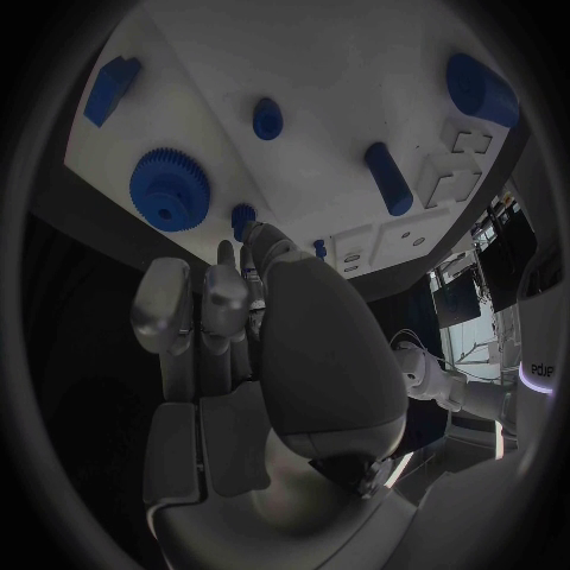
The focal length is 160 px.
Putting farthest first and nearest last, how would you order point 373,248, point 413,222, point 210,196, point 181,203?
1. point 373,248
2. point 413,222
3. point 210,196
4. point 181,203

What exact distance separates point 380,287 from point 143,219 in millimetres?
559

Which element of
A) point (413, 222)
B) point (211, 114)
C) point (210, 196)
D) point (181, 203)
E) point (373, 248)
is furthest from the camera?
point (373, 248)

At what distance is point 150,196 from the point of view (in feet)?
0.244

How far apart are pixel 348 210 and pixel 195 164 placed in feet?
0.460

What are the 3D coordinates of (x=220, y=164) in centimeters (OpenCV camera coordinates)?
(-4.1, -6.5, 9.2)

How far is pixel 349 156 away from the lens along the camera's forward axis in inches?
3.26

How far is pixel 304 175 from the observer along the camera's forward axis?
9.4 centimetres

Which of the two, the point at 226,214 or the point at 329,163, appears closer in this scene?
the point at 329,163

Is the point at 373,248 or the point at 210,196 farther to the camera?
the point at 373,248

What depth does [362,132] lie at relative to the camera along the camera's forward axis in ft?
0.227

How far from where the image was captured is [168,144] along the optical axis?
69 mm

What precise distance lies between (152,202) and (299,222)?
0.129 meters

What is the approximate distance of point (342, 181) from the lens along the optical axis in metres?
0.100

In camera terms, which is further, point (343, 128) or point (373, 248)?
point (373, 248)

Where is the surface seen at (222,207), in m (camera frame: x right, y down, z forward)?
(-0.050, -0.052, 0.124)

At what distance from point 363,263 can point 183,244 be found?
0.268m

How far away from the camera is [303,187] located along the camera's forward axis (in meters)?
0.103

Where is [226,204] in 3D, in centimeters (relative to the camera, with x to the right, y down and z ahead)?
(-4.6, -5.3, 12.3)

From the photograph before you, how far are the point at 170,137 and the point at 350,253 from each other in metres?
0.222

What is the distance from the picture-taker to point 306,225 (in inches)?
6.36

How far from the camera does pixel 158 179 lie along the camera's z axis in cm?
7.5
